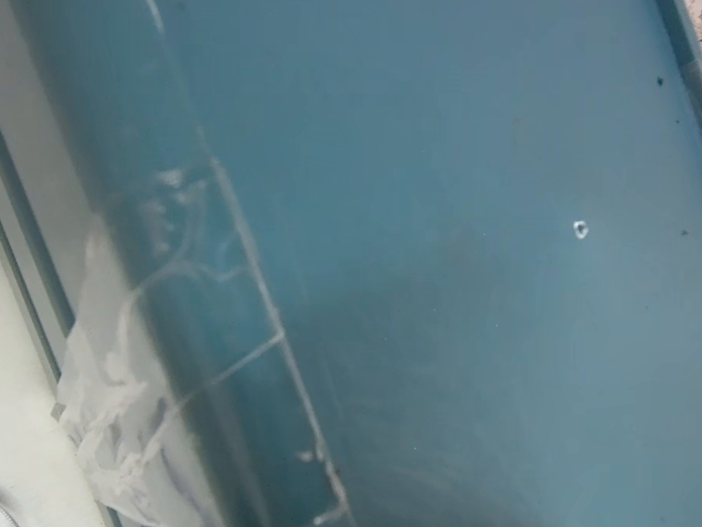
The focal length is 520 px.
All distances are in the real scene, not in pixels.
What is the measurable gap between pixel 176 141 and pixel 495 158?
0.06m

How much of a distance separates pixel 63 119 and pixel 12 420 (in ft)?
0.73

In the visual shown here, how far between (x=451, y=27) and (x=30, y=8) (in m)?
0.07

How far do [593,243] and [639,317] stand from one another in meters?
0.02

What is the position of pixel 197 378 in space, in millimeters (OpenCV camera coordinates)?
(-19, 14, 66)

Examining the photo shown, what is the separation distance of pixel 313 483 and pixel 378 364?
0.02 meters

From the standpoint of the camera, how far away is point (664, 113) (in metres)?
0.15

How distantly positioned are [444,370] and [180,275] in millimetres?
43

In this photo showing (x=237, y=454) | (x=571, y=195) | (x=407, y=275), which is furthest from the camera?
(x=571, y=195)

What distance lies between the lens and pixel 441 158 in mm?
96

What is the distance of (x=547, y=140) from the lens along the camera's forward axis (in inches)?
4.58

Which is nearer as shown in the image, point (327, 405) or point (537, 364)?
point (327, 405)

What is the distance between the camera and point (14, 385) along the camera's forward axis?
0.805 feet

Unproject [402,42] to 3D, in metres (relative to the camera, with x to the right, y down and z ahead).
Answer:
(0.010, -0.036, 0.097)

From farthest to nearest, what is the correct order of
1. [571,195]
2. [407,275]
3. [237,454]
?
[571,195], [407,275], [237,454]

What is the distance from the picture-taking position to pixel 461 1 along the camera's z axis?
0.361 feet

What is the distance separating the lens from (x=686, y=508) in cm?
11.3

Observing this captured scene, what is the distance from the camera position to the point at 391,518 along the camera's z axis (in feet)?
0.23

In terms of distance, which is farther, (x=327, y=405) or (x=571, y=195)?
(x=571, y=195)

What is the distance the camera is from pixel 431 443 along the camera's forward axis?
7.9 centimetres

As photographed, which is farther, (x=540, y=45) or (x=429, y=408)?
(x=540, y=45)

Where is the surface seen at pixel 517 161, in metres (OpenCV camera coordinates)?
(0.035, -0.019, 0.109)

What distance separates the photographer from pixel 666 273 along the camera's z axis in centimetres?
13.3
